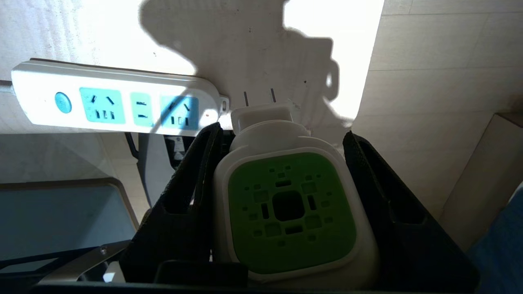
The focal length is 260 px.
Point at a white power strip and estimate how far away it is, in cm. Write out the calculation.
Pixel: (71, 95)
Endpoints: (116, 131), (122, 70)
Size in the image = sqrt((122 - 116)**2 + (131 - 70)**2) = 61 px
Actual size ~ 5.9 cm
Depth = focal length * actual size / size in the image = 260 * 5.9 / 61 = 25.1 cm
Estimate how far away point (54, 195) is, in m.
1.18
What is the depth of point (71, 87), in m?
0.23
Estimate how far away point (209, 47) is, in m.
0.24
